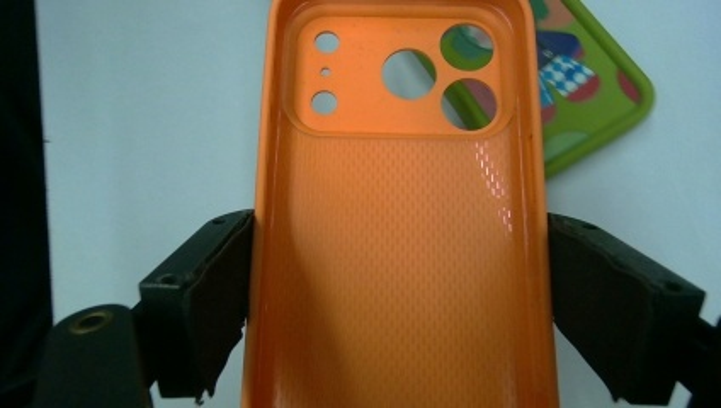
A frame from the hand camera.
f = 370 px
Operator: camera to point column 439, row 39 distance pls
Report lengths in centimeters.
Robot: 10.0 cm
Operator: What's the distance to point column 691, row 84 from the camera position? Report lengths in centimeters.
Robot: 17.1 cm
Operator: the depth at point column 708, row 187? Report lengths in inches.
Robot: 6.3 in
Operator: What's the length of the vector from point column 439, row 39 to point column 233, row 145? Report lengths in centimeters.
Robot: 10.8 cm
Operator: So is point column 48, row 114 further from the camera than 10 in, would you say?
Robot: no
